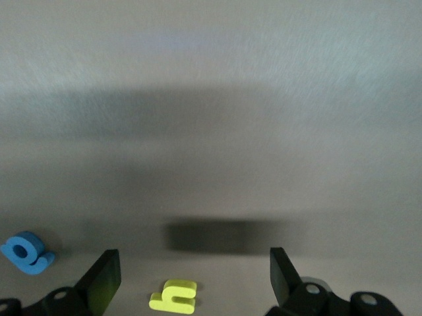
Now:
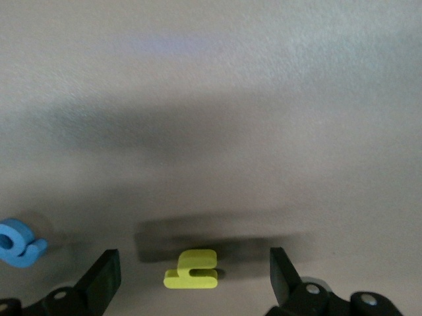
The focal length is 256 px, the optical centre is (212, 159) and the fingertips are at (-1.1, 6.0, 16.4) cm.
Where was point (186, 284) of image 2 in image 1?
[168, 307]
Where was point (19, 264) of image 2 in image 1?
[31, 272]
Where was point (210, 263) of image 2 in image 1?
[189, 293]
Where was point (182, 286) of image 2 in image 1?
[164, 308]
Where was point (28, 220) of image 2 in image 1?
[40, 235]
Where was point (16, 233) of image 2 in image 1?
[29, 244]
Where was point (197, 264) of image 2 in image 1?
[179, 292]
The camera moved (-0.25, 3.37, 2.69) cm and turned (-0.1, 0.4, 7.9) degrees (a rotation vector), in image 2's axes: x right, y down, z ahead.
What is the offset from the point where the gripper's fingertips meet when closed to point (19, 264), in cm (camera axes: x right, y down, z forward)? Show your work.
Same point in image 1: (31, 272)
Lens distortion: small
With the camera's turn undone = (31, 272) rotated by (0.1, -0.4, -7.9) degrees = (46, 296)
Parallax in y = 296 - 264 = 32 px
Pixels from centre = 296 - 159 = 137 px
Depth = (focal length * move down - pixels from centre * move ahead) / parallax = (256 * 3.37 - 137 * 2.69) / 32 = (862.72 - 368.53) / 32 = 494.19 / 32 = 15.4 cm
Right of the camera ≈ -11.8 cm
Down from the camera ≈ 6.5 cm
From the fingertips = (right, down, depth) - fingertips = (-11.8, 6.5, 15.4) - (-1.1, 6.0, 16.4) = (-10.7, 0.5, -1.0) cm
If I closed now, would that point be between the fingertips? no
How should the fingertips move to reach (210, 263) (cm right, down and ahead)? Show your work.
Same point in image 1: (189, 293)
Lens distortion: small
With the camera's turn undone = (189, 293) rotated by (0.1, -0.4, -7.9) degrees = (206, 294)
Parallax in y = 294 - 263 = 31 px
Pixels from centre = 294 - 159 = 135 px
Depth = (focal length * move down - pixels from centre * move ahead) / parallax = (256 * 3.37 - 135 * 2.69) / 31 = (862.72 - 363.15) / 31 = 499.57 / 31 = 16.1 cm
Right of the camera = (x - centre x) * depth / focal length = (210 - 212) * 16.1 / 256 = -0.1 cm
Down from the camera = (y - centre y) * depth / focal length = (263 - 159) * 16.1 / 256 = 6.5 cm
From the fingertips = (right, down, depth) - fingertips = (-0.1, 6.5, 16.1) - (-1.1, 6.0, 16.4) = (1.0, 0.5, -0.3) cm
If I closed now, would that point be between the fingertips? yes
